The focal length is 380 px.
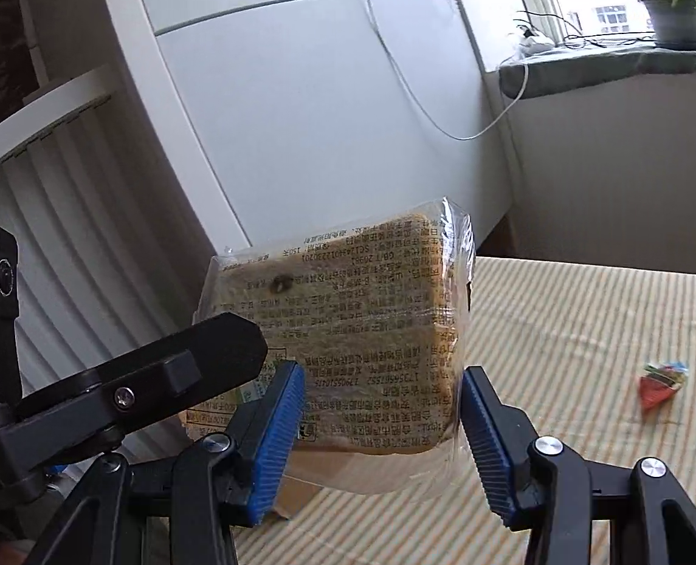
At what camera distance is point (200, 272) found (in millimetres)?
468

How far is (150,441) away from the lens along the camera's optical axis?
0.46 metres

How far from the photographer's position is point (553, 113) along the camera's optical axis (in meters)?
0.62

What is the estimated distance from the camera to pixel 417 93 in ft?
1.80

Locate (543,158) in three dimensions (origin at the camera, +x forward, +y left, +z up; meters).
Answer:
(0.694, -0.415, 0.268)

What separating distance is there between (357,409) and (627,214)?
783 millimetres

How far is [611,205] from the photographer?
0.63 meters

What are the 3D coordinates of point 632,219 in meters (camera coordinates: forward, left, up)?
(0.606, -0.588, 0.130)

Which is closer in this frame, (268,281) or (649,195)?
(268,281)

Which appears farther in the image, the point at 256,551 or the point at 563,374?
the point at 563,374

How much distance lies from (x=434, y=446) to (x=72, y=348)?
1.550 ft

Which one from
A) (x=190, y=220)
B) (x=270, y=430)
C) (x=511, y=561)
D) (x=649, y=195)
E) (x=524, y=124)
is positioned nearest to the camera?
(x=270, y=430)

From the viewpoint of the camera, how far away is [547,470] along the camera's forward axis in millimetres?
62

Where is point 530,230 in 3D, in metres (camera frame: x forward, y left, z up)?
(0.824, -0.439, 0.126)

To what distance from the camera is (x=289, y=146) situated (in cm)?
41.1

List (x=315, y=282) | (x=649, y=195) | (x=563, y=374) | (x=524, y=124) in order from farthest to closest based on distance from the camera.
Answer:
(x=524, y=124), (x=649, y=195), (x=563, y=374), (x=315, y=282)

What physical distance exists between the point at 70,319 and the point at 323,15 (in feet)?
1.67

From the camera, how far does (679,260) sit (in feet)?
1.83

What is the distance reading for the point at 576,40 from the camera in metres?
0.85

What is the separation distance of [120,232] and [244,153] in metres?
0.19

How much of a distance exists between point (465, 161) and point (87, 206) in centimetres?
63.2

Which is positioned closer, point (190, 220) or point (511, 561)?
point (511, 561)

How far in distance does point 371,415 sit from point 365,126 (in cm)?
45.8
